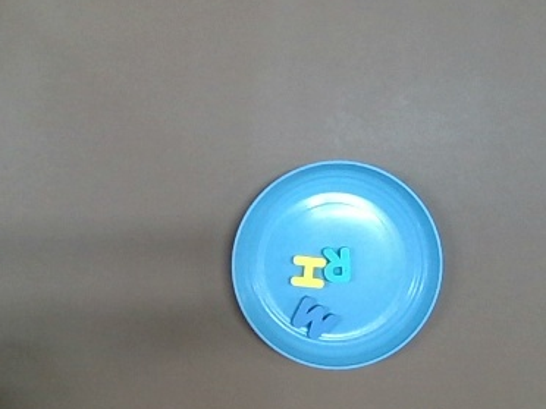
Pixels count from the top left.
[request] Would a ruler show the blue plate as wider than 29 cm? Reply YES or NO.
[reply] NO
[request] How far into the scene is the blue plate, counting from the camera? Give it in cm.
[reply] Around 55.0 cm.
